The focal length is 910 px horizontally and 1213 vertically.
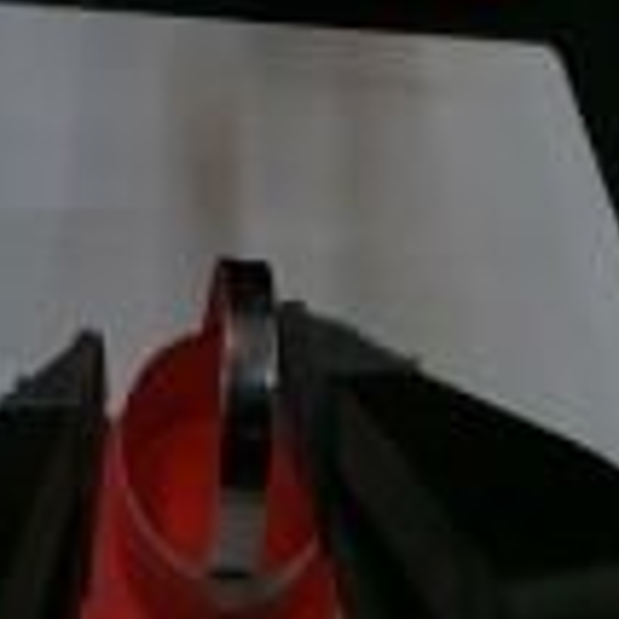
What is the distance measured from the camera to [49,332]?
29.5 centimetres

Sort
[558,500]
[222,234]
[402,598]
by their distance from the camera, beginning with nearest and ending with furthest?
[558,500] → [402,598] → [222,234]

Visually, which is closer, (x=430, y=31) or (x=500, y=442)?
(x=500, y=442)

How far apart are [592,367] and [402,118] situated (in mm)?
106

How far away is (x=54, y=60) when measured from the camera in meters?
0.363

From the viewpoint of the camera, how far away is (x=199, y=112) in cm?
36.2

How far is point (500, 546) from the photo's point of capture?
84 mm

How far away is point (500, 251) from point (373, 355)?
0.765ft

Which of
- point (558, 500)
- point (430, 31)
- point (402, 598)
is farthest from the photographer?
point (430, 31)

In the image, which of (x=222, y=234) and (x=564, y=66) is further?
(x=564, y=66)

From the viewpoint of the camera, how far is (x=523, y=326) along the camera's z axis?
0.332 meters

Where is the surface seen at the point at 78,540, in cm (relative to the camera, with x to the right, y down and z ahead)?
(-3.1, 2.3, 11.9)

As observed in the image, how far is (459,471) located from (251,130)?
0.905 feet

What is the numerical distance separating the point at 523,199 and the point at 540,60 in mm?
73

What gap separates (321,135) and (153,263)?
0.086 meters

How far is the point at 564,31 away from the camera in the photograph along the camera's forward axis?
16.83 inches

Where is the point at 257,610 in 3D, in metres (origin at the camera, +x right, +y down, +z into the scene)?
(-0.013, 0.055, 0.229)

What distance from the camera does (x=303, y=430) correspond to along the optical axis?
13.8cm

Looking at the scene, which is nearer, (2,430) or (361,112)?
(2,430)

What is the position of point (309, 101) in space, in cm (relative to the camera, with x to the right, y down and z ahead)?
(0.0, -6.5, 37.5)

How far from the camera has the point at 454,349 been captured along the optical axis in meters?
0.321

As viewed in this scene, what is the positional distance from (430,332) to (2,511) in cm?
24.7

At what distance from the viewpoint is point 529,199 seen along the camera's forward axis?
36.5 cm
